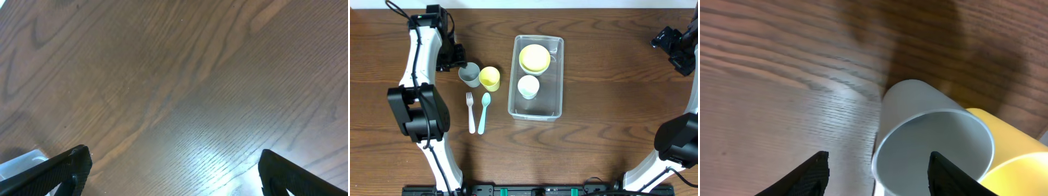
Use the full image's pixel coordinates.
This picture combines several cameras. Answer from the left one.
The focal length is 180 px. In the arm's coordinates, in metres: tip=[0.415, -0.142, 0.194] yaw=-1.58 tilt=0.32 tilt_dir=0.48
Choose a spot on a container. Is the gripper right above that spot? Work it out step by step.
Container: at (21, 163)
Going straight down, the gripper lands at: (191, 100)
Gap right in the picture ~ -0.334 m
Gap up in the picture ~ -0.134 m
Picture right, in the arm's axes = (cos(yaw), sin(yaw)) = (cos(-1.58), sin(-1.58)) = (-0.009, -1.000)
Picture up, in the arm's axes = (-sin(yaw), cos(yaw)) = (1.000, -0.009)
Move = gap right * picture right + gap up * picture up = -0.334 * (-0.009, -1.000) + (-0.134) * (1.000, -0.009) = (-0.131, 0.335) m
Goal = tip + move = (0.415, -0.142) + (-0.131, 0.335) = (0.284, 0.193) m
Length of the move = sqrt((-0.131)**2 + 0.335**2) = 0.360 m
Lined up (within 0.02 m)? 0.360 >= 0.02, so no
